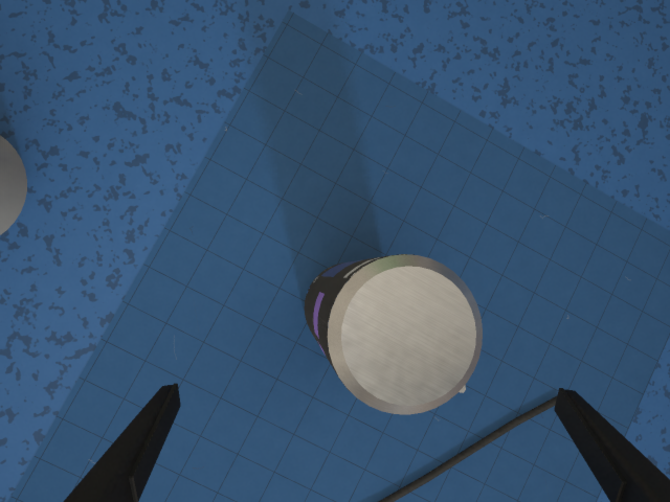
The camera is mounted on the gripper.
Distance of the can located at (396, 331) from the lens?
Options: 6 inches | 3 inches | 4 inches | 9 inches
6 inches
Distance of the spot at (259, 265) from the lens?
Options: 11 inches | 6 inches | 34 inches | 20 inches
11 inches
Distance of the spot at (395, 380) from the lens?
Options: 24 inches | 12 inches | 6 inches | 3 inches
6 inches
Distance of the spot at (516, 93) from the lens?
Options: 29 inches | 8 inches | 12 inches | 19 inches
12 inches
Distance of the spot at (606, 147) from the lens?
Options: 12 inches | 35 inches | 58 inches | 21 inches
12 inches
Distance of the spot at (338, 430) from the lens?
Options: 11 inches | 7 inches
11 inches
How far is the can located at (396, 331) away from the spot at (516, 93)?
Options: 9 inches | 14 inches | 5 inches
9 inches
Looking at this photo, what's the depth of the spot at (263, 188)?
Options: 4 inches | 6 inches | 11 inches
11 inches
